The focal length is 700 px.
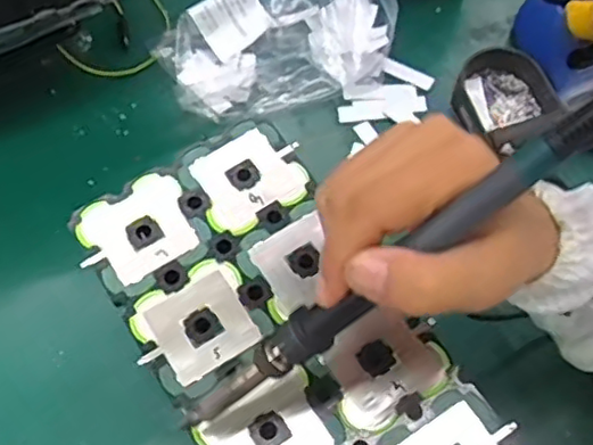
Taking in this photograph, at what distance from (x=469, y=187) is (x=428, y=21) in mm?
428

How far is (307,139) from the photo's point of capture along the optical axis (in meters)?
0.595

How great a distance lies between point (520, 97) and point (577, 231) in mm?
304

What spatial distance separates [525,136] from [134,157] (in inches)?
12.67

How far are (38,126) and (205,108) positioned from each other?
5.62 inches

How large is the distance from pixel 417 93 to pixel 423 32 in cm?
6.6

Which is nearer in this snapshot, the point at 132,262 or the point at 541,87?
the point at 132,262

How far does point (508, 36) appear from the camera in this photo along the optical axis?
24.74 inches

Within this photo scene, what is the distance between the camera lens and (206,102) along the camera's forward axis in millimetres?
613

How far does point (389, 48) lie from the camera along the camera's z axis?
2.024ft

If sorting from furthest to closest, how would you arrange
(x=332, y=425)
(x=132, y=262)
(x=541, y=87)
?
(x=541, y=87), (x=132, y=262), (x=332, y=425)

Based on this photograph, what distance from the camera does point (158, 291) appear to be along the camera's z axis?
15.52 inches

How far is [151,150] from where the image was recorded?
1.949 feet

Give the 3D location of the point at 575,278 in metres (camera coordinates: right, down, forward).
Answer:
(0.132, 0.026, 0.323)

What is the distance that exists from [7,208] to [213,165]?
0.778 feet

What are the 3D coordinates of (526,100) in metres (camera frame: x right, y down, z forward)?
(0.198, -0.105, 0.597)

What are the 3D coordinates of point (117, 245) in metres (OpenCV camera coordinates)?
(-0.103, 0.013, 0.407)

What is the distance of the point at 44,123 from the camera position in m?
0.608

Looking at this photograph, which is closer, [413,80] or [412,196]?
[412,196]

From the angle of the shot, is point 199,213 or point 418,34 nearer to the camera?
point 199,213

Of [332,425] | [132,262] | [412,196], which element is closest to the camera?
[412,196]

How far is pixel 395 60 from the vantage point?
620 mm

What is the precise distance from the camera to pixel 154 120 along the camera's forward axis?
0.602m
